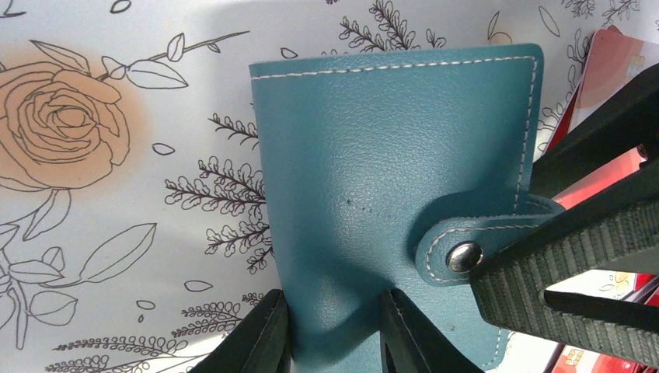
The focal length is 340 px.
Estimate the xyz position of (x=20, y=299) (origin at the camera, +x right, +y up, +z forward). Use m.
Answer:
(-0.070, -0.026, 0.075)

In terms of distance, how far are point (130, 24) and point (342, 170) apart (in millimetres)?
54

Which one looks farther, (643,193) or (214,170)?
(214,170)

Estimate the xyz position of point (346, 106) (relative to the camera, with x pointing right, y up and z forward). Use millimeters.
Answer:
(3, 17, 72)

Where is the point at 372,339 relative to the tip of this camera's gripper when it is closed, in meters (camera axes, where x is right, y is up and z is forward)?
(0.010, -0.010, 0.000)

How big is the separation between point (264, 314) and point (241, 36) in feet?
0.210

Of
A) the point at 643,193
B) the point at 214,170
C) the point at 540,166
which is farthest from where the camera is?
the point at 540,166

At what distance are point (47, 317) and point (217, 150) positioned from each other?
0.055 meters

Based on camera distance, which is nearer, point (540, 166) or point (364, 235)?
point (364, 235)

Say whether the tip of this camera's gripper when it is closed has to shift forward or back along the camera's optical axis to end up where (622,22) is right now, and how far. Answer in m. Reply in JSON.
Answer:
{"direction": "forward", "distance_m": 0.026}

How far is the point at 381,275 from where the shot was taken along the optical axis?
8.8 cm

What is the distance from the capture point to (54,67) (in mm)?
67

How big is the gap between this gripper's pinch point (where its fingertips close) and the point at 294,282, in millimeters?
17

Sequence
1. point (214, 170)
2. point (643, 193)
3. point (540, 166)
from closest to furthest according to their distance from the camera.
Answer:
point (643, 193), point (214, 170), point (540, 166)

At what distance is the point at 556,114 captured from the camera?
12.1 centimetres

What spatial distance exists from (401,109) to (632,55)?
11.6 centimetres

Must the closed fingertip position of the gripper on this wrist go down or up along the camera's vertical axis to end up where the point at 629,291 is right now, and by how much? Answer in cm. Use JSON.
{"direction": "down", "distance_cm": 2.0}

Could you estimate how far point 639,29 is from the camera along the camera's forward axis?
125mm

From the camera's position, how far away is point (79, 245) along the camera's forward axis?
0.076 metres

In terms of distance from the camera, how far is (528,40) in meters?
0.108

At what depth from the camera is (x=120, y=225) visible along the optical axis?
0.079 meters

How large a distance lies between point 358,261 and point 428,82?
0.150 ft

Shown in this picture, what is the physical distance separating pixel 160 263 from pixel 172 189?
20mm

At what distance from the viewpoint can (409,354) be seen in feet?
0.212

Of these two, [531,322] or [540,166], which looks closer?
[531,322]

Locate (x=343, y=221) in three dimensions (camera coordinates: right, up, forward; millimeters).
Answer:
(3, -8, 80)

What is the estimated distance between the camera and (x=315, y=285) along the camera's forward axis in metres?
0.085
